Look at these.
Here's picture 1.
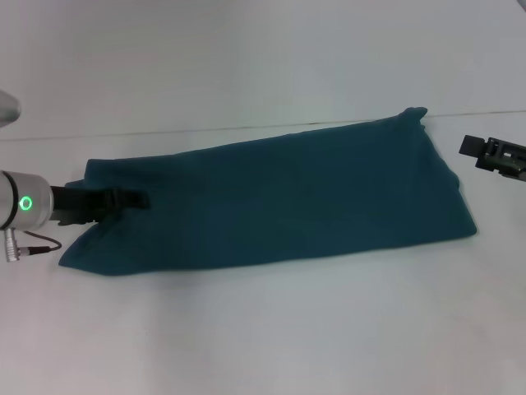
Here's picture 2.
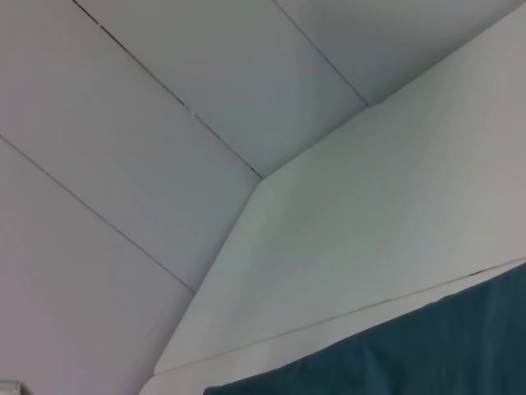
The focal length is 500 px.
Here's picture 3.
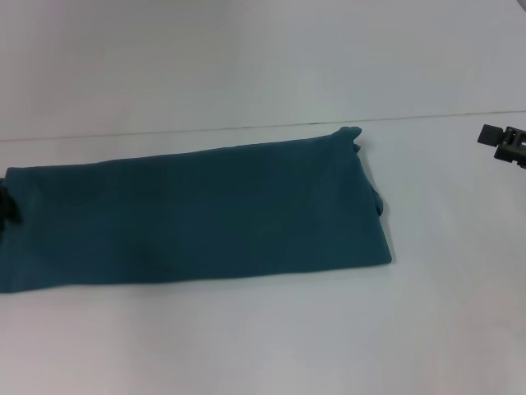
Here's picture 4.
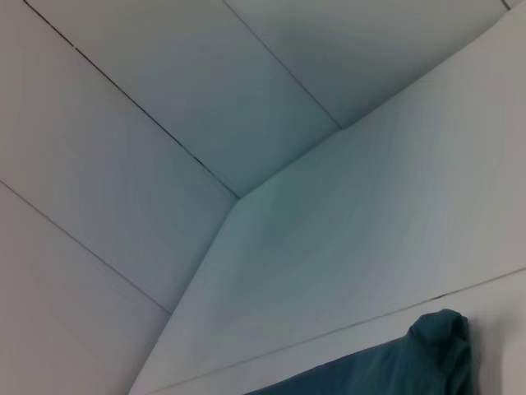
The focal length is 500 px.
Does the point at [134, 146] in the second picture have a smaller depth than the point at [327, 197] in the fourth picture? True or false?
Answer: False.
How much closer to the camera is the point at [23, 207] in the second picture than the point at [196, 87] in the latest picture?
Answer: 19.3 cm.
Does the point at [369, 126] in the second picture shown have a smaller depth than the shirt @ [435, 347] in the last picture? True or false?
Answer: False.
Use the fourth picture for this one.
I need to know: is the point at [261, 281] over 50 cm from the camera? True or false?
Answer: True.
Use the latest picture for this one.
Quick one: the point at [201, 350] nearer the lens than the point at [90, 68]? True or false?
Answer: True.
